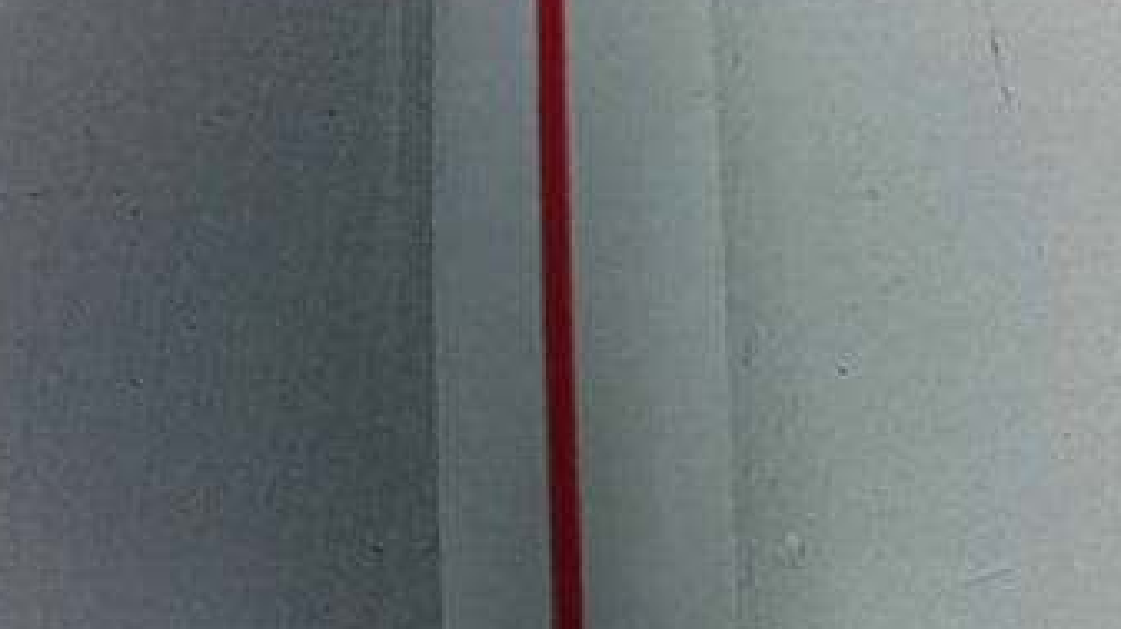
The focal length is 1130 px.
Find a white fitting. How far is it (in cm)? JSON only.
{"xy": [643, 171], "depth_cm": 8.4}
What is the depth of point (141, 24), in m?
0.111
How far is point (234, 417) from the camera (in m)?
0.109
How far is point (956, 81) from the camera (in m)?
0.123
